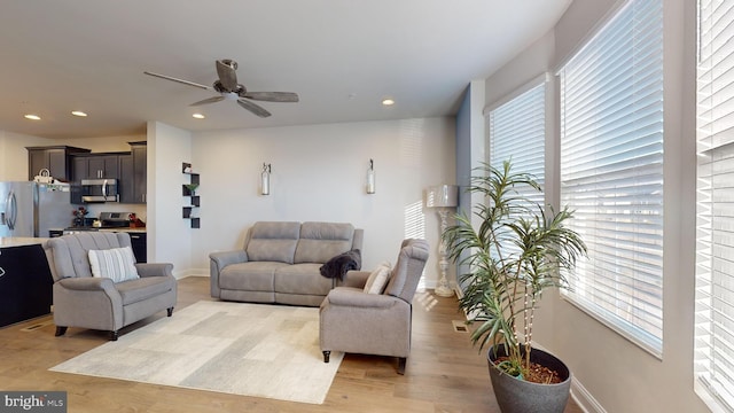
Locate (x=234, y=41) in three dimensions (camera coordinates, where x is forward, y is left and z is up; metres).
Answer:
(2.36, 1.13, 1.41)

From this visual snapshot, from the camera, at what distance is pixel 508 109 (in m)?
2.82

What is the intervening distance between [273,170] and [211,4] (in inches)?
124

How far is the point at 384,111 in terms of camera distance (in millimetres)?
4168

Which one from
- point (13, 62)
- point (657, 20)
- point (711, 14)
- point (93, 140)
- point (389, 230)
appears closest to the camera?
point (711, 14)

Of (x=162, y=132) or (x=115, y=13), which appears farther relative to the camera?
(x=162, y=132)

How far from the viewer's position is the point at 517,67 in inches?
106

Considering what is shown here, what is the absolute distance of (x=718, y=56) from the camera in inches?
41.0

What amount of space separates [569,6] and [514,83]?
74cm

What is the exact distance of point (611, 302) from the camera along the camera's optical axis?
5.34 feet

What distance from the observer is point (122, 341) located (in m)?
2.62

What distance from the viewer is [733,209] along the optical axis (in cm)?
100

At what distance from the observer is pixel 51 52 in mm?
2486

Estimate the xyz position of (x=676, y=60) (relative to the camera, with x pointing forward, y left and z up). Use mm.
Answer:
(1222, -1367, 647)

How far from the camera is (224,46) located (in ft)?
7.95

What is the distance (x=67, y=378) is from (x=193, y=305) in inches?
59.8

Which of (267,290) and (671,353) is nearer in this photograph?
(671,353)

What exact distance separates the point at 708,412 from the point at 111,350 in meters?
3.86

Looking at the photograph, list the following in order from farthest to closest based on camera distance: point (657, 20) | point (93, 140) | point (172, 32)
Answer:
point (93, 140) > point (172, 32) > point (657, 20)

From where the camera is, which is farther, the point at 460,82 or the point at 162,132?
the point at 162,132

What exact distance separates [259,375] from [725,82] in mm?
2974

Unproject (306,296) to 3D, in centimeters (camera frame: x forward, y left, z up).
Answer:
(360, 79, -117)

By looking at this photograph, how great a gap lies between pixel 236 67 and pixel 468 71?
7.86 feet
